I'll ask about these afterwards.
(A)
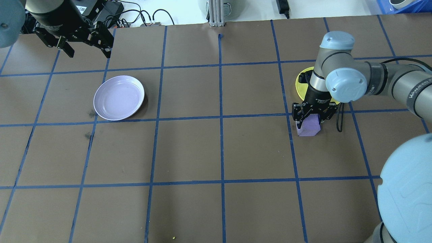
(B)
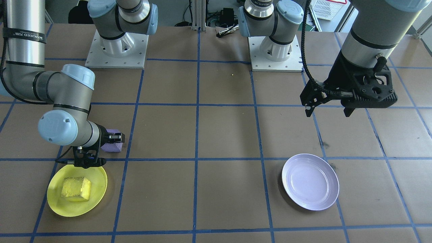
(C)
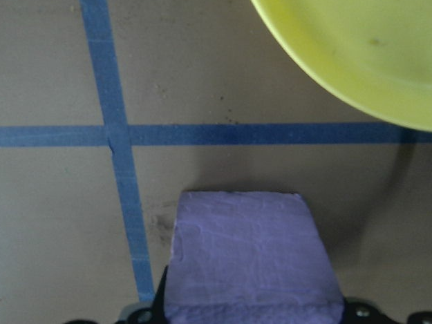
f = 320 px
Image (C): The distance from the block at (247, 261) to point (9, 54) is 12.1cm.
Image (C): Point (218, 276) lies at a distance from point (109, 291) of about 11.4cm.
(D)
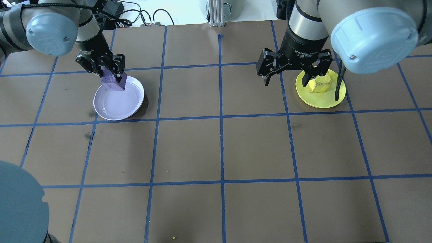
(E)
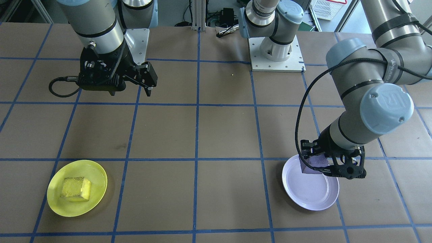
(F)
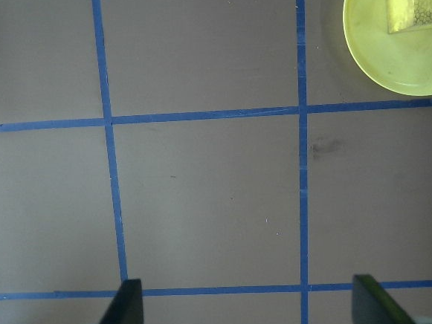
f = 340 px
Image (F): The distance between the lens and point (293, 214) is 44.8cm.
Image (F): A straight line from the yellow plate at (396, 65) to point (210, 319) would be 40.9cm long.
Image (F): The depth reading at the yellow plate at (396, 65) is 40.2cm.
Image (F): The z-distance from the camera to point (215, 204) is 45.0cm.
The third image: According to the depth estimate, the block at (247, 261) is 11.2cm from the camera.
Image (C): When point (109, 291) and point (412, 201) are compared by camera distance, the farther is point (109, 291).
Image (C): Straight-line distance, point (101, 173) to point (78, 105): 3.4cm.
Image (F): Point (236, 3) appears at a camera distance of 40.1cm.
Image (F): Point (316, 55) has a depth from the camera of 40.8cm.
